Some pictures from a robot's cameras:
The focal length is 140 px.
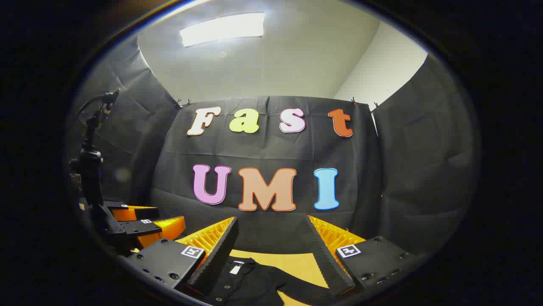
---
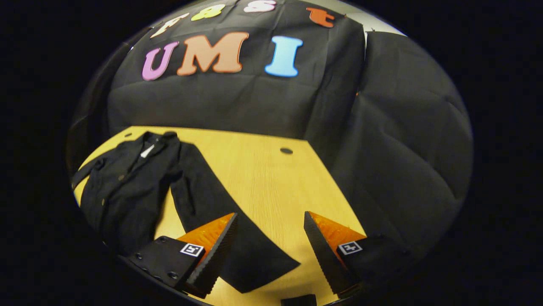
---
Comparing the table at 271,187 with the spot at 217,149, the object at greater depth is the spot at 217,149.
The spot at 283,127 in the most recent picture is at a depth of 0.758 metres.
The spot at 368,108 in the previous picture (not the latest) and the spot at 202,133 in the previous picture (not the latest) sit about 1.665 metres from each other.
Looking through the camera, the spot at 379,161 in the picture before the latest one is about 0.919 metres away.
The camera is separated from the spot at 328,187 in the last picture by 0.367 metres.
